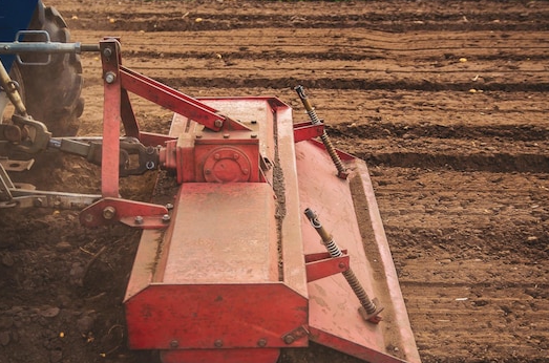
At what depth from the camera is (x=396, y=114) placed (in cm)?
554

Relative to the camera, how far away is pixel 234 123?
338cm

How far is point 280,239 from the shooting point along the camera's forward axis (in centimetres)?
307

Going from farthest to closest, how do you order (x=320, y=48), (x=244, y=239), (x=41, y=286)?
(x=320, y=48), (x=41, y=286), (x=244, y=239)

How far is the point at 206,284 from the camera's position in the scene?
2733 millimetres

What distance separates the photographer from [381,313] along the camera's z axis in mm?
3398

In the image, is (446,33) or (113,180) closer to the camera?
(113,180)

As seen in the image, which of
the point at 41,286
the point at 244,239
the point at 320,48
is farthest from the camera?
the point at 320,48

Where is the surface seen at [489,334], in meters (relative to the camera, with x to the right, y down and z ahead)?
(1.03, 0.73, 3.45)

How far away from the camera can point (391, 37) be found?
7.14 meters

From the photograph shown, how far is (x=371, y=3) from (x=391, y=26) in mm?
849

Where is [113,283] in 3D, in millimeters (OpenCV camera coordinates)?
(-799, 509, 3596)

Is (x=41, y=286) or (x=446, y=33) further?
(x=446, y=33)

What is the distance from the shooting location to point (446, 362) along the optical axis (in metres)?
3.25

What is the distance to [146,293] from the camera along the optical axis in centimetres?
274

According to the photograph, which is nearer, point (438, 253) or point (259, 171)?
point (259, 171)

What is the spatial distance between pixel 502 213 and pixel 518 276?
2.02 feet

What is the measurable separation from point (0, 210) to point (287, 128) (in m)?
1.67

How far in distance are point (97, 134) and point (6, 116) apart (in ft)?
1.99

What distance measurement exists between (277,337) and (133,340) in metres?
0.57

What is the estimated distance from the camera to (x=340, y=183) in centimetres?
430

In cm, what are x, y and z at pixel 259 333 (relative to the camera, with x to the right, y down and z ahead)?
(-6, 60, 284)

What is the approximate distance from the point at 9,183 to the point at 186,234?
1.02 metres
